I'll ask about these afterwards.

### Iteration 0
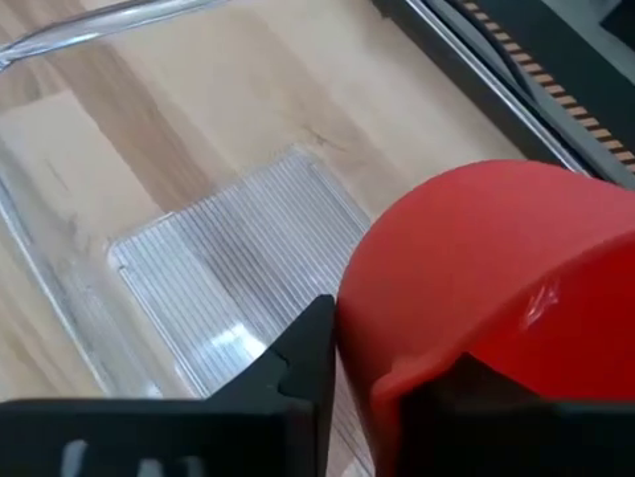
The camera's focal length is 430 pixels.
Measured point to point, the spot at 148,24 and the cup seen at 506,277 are 26 centimetres apart.

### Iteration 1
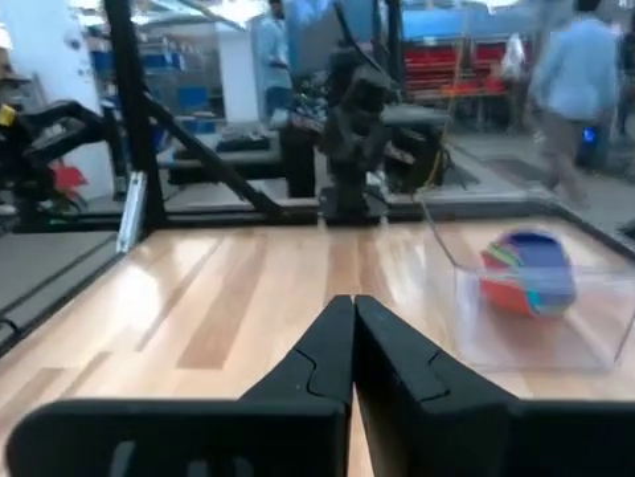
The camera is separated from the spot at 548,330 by 36 centimetres.
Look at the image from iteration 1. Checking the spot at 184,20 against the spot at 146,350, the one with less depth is the spot at 146,350.
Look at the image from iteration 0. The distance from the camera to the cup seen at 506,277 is 7 centimetres.
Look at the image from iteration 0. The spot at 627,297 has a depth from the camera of 12 centimetres.
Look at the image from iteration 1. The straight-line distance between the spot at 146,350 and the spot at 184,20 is 428 centimetres.
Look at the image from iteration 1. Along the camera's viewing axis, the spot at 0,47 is 371 centimetres out.
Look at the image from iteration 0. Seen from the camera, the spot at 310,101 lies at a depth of 27 centimetres.
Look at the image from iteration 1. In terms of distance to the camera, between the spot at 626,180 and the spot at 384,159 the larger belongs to the spot at 626,180.
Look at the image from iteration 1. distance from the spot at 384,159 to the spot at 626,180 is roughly 404 centimetres
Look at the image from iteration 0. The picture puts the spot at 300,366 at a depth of 7 centimetres.
